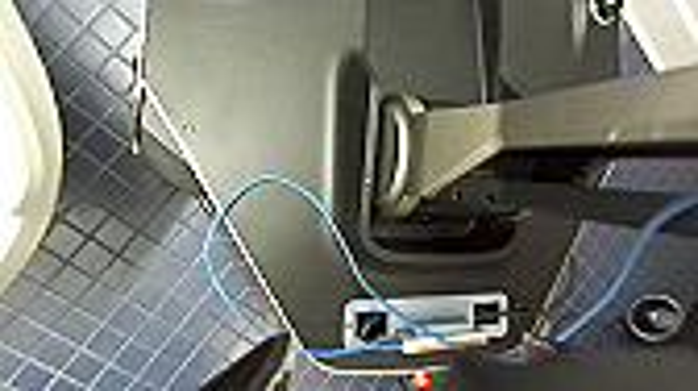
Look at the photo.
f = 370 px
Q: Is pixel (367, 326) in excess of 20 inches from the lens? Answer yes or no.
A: no
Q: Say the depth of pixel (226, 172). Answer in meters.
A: 0.367 meters from the camera.
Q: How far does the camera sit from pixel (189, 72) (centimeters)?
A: Around 35.8 centimeters.
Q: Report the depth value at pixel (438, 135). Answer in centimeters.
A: That's 30.5 centimeters.
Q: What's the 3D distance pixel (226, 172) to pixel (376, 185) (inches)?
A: Close to 6.0 inches.
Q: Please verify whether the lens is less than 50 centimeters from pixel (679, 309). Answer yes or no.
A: no
